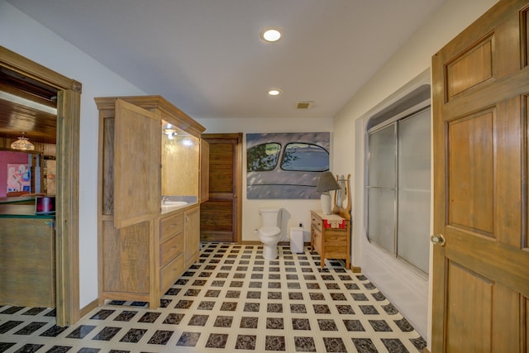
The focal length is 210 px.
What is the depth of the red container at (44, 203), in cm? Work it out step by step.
Edges: (35, 204), (55, 204)
Actual size ≈ 18.7 cm
Apparent size = 55 - 35 = 20 px
Depth = focal length · actual size / apparent size = 210 · 18.7 / 20 = 196.3 cm
